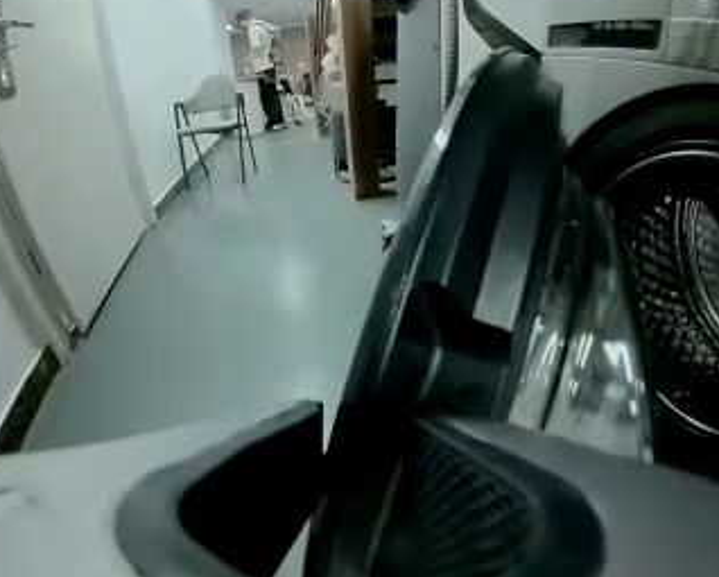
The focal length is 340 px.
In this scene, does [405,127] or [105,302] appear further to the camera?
[105,302]

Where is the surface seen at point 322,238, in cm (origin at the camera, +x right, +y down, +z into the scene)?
(-16.9, -22.3, 152.7)

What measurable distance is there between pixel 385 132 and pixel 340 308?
1227mm

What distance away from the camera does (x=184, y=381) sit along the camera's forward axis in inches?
36.33

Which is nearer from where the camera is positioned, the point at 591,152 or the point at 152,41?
the point at 591,152

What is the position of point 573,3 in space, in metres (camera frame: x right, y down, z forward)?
(0.256, -0.330, 0.280)

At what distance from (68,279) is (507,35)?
1472mm

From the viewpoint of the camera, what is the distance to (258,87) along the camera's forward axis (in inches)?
143.72

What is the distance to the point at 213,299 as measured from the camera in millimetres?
1219

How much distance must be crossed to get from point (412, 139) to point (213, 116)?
78.10 inches

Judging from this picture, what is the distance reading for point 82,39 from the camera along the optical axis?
3.250 ft

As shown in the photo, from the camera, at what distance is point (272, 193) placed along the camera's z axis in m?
2.071

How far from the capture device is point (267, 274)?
132.9cm

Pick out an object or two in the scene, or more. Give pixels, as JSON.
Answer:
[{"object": "door", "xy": [455, 225]}]

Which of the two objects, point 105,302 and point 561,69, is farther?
point 105,302

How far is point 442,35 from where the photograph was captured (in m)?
0.692

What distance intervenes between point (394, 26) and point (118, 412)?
88.06 inches

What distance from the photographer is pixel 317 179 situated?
7.251 ft
